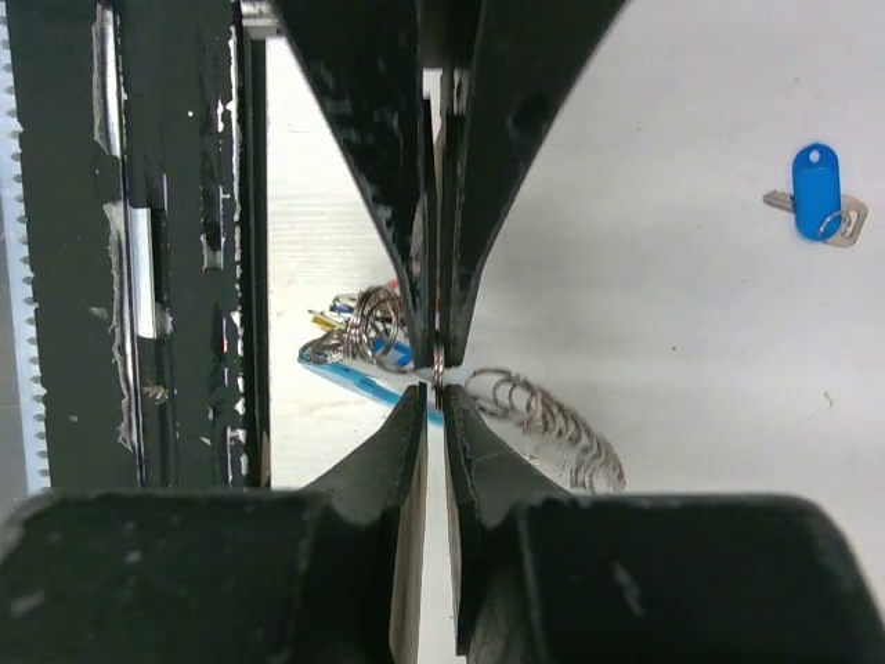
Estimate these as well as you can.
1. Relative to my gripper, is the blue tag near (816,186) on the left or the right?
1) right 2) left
1
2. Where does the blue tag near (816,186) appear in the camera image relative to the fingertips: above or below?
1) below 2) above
2
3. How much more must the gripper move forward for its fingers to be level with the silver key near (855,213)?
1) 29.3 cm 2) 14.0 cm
2
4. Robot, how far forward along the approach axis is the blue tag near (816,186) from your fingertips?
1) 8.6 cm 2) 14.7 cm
2
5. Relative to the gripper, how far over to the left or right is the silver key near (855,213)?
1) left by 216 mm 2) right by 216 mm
2
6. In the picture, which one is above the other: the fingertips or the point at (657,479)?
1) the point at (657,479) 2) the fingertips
2
